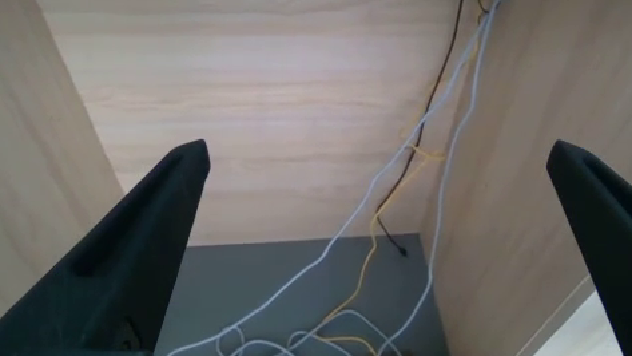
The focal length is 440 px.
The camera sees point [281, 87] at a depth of 835 millimetres.
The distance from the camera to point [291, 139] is 933 millimetres.
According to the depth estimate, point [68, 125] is 772 millimetres from the camera.
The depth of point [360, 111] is 887 millimetres.
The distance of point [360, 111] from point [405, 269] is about 463 millimetres.
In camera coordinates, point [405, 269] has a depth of 1123 millimetres.
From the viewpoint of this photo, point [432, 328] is 1042 millimetres away.
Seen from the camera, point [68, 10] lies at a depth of 701 millimetres.
